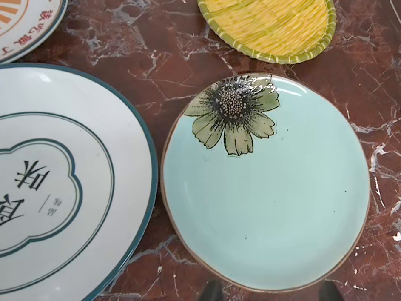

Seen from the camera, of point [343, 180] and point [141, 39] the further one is point [141, 39].
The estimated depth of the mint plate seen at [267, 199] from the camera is 27.0 cm.
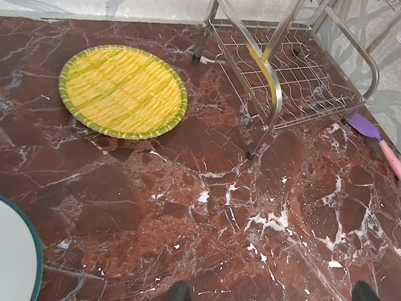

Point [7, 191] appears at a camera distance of 39.8 cm.
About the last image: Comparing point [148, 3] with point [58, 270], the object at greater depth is point [148, 3].
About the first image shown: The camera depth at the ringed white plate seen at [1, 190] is 27.2 cm.
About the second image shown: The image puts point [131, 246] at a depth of 39.5 cm.
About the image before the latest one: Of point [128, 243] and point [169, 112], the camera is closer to point [128, 243].
